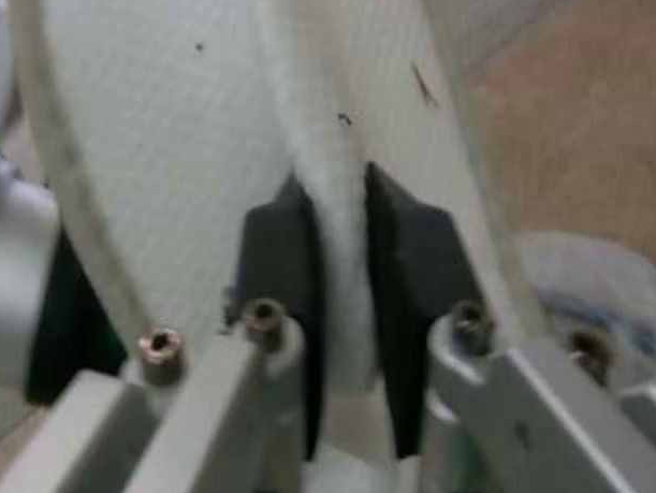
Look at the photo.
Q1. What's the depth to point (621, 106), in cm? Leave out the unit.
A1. 79.6

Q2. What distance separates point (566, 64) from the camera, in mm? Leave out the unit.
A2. 912

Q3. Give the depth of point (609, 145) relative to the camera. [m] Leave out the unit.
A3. 0.759

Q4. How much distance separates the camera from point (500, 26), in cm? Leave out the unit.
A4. 107.0

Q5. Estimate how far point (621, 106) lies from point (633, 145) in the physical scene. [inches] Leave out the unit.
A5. 3.0

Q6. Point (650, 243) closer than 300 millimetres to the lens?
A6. no

